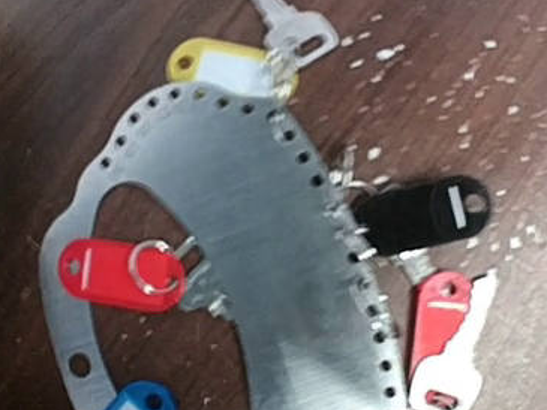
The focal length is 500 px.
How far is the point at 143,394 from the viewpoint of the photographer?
16.6 centimetres

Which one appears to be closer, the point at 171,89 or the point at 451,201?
the point at 451,201

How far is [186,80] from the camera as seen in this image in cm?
18.3

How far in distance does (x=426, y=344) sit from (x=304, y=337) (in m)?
0.042

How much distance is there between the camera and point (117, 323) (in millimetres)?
172

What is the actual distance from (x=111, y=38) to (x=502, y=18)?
16.0cm

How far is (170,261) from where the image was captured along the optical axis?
172 millimetres

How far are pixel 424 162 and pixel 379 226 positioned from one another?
30 millimetres

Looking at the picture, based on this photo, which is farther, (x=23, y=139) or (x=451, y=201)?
(x=23, y=139)

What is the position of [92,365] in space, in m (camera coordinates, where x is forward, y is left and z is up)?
(0.170, 0.067, -0.058)

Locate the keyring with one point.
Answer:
[146, 276]

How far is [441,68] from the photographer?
0.181 m

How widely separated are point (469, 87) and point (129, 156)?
131mm

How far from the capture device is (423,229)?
0.163 m

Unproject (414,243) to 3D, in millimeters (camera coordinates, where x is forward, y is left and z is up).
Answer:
(164, -47, -13)

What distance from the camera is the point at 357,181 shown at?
176mm

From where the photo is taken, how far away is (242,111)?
18.1 centimetres
